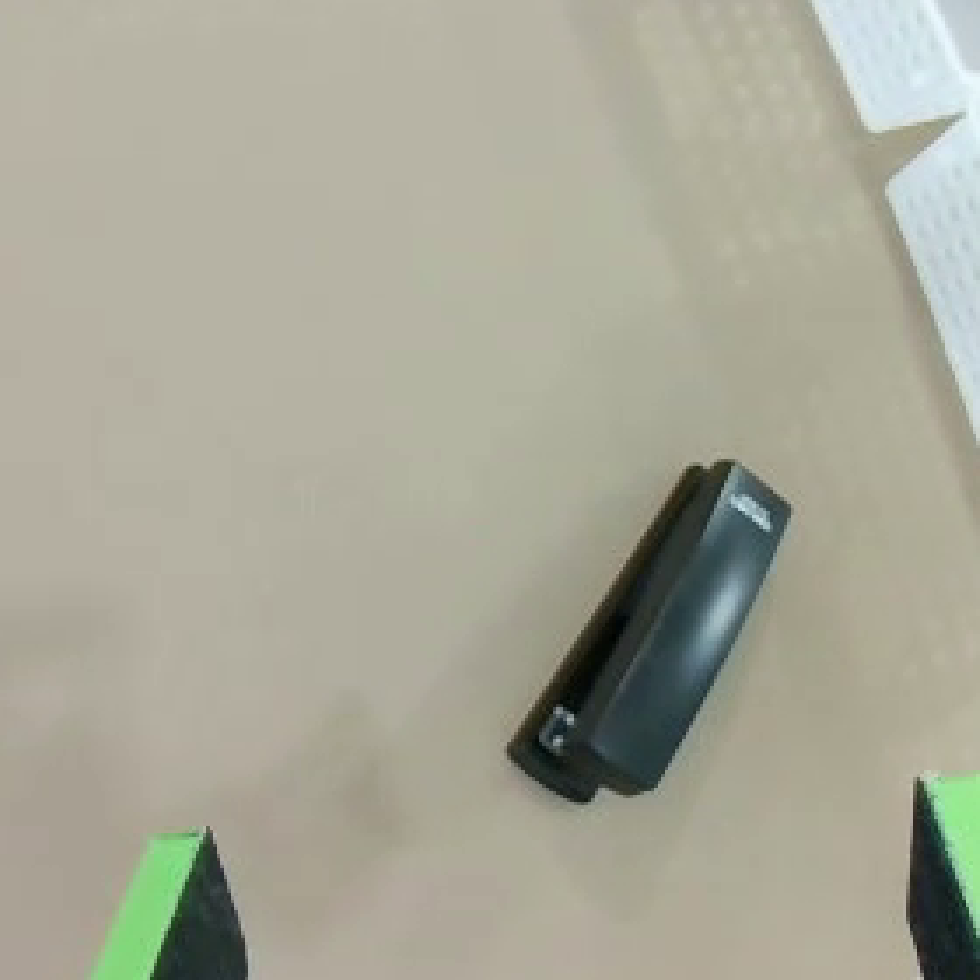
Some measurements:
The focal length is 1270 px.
How long is the stapler at <652, 631>, measured along its longest visible side in cm? Number only.
12.0

